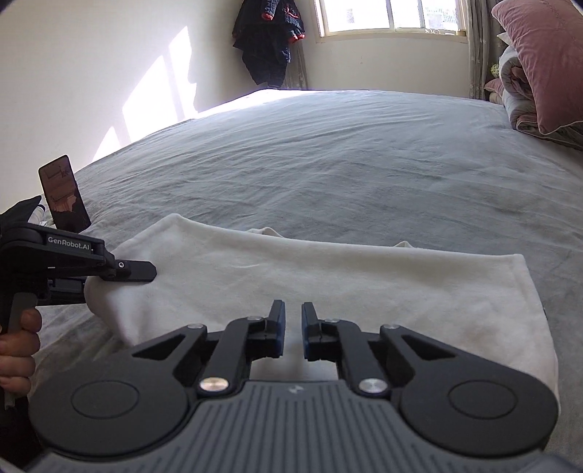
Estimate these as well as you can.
How far is it from the surface at [367, 370] over to the hanging clothes at [267, 40] (centimetres)? Round it.
259
Report the depth value at the bed cover at [345, 163]. Answer in centimetres. Round it.
43
Which is closer to the camera if you compare the surface at [76, 183] and the hanging clothes at [267, 40]?
surface at [76, 183]
farther from camera: the surface at [367, 370] or the surface at [301, 22]?
surface at [301, 22]
How far into the scene is the surface at [311, 406], counting from the camera (centimetres)? Round it.
5
